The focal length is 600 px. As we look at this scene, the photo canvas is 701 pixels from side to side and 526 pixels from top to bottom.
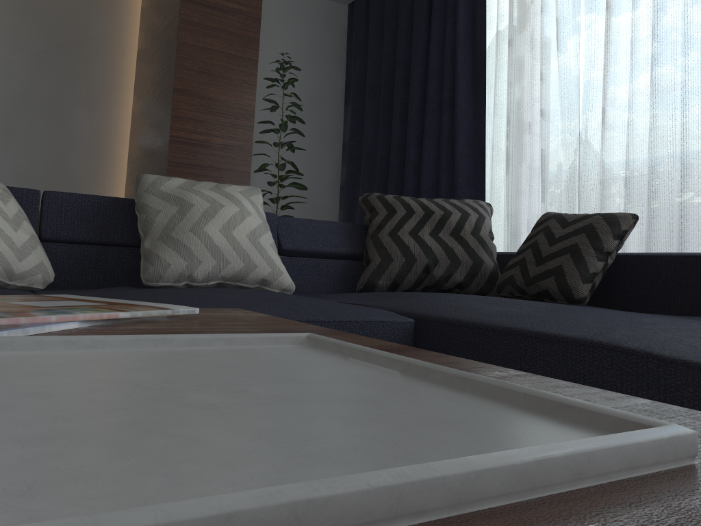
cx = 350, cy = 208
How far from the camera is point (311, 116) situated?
4.72 meters

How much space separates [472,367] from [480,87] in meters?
3.30

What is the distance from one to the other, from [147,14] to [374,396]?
4.06 m

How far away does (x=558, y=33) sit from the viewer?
314 centimetres

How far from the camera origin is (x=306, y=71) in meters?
4.72

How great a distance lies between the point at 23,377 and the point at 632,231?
281 cm

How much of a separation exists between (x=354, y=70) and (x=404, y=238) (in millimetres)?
2629

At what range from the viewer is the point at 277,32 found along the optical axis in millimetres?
4616

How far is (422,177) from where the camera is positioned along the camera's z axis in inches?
152

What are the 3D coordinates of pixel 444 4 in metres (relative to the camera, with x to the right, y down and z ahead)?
(0.61, -1.33, 3.92)

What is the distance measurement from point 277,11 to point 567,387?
15.1ft

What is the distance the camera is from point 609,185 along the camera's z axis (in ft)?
9.18

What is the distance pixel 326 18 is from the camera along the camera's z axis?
4847mm

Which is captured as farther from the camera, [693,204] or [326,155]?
[326,155]

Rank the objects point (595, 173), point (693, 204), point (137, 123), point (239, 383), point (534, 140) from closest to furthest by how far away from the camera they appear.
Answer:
point (239, 383), point (693, 204), point (595, 173), point (534, 140), point (137, 123)

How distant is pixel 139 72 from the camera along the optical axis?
12.9ft

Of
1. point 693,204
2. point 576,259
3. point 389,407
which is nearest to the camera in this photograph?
point 389,407

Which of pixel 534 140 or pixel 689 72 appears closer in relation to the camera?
pixel 689 72

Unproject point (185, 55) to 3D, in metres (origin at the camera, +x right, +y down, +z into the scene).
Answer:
(-0.87, -0.80, 3.16)

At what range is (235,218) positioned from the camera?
6.54 ft

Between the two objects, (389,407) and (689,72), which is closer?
(389,407)

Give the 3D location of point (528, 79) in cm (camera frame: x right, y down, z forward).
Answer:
(99, -72, 337)

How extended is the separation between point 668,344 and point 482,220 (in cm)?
144
